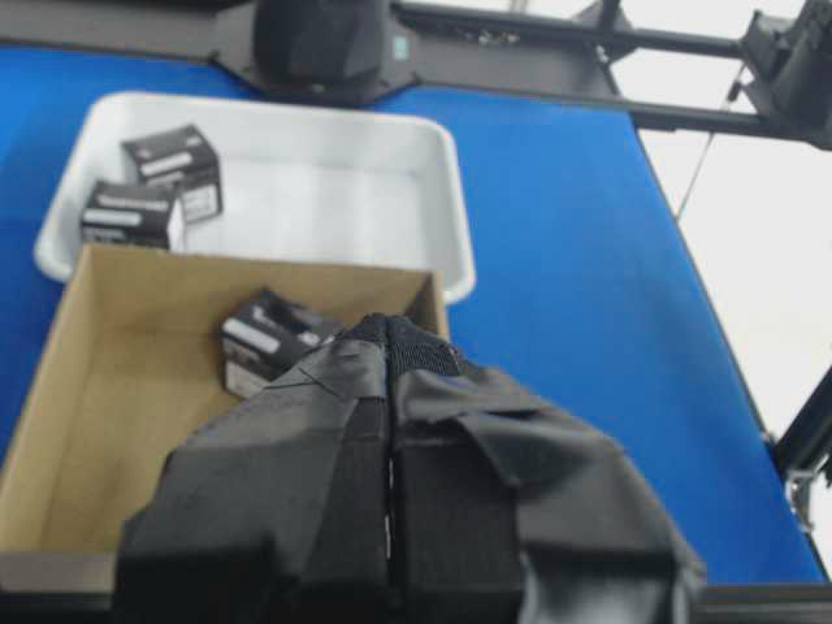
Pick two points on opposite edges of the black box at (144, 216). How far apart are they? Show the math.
Physical size ~ 6.7 cm
Endpoints: (83, 209), (182, 221)
Size in the image = sqrt((182 - 83)**2 + (221 - 209)**2) = 100 px
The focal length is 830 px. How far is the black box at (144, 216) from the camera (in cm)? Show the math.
Distance = focal length * physical size / size in the image = 830 * 6.7 / 100 = 55.6 cm
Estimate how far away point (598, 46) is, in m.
0.966
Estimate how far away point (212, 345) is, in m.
0.554
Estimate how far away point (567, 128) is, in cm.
82.0
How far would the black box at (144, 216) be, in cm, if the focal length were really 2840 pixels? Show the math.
Distance = focal length * physical size / size in the image = 2840 * 6.7 / 100 = 190.3 cm
